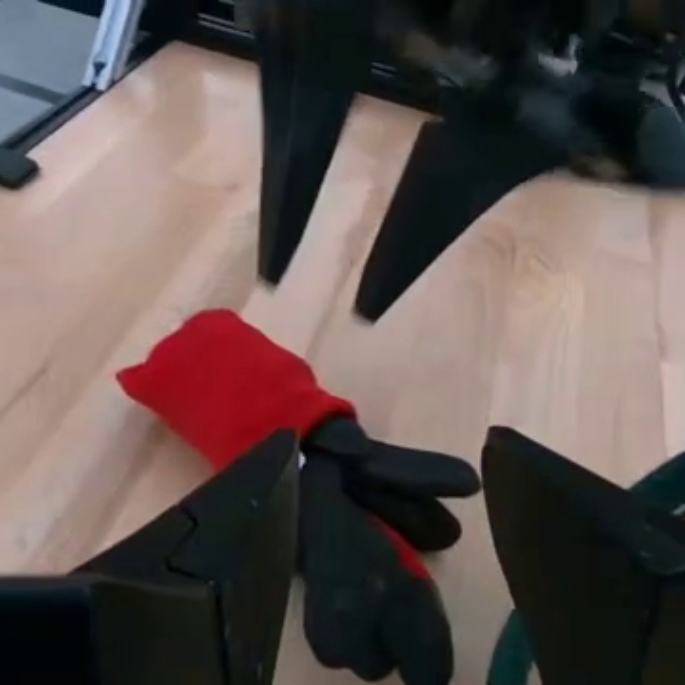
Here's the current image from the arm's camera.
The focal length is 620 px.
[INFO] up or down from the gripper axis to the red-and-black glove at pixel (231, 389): down
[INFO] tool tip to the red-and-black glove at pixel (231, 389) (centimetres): 13.6
